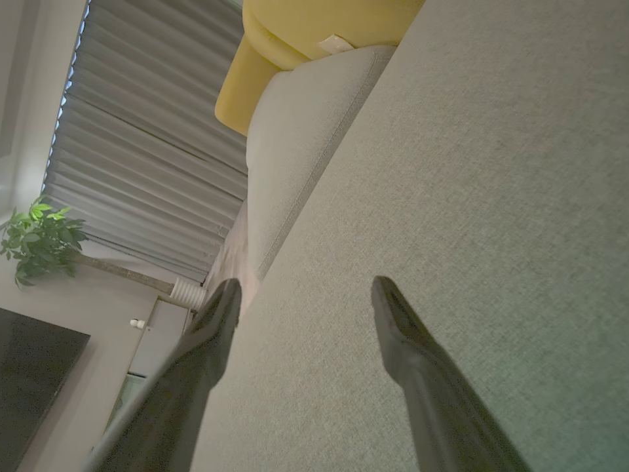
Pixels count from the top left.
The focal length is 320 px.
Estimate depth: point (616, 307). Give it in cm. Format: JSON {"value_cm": 11}
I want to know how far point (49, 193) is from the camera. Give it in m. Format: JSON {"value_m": 3.58}
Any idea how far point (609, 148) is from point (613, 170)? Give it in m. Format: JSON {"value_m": 0.01}
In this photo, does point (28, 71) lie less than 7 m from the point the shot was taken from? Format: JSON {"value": true}
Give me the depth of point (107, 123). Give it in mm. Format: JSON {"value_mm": 3423}
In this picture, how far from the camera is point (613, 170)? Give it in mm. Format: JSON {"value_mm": 130}
